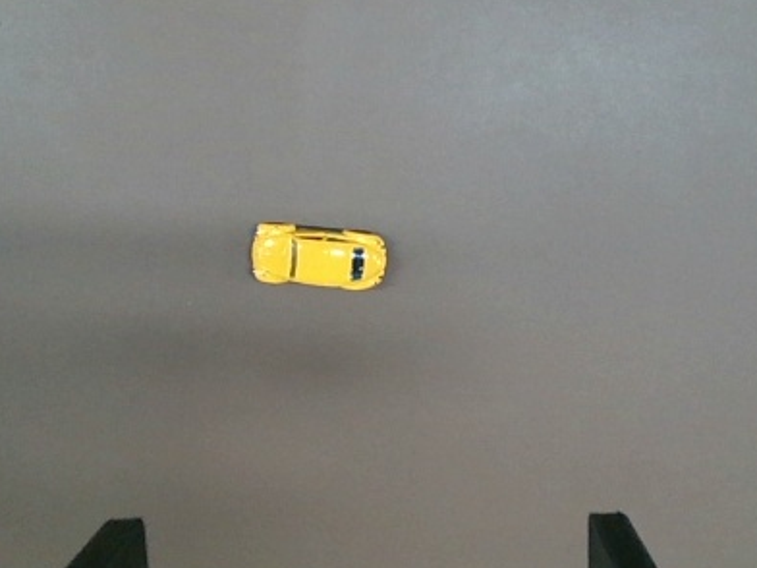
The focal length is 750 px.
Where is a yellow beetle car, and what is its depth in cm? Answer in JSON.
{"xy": [344, 259], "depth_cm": 57.1}
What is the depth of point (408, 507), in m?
0.639
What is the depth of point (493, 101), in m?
0.585
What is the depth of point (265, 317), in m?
0.624
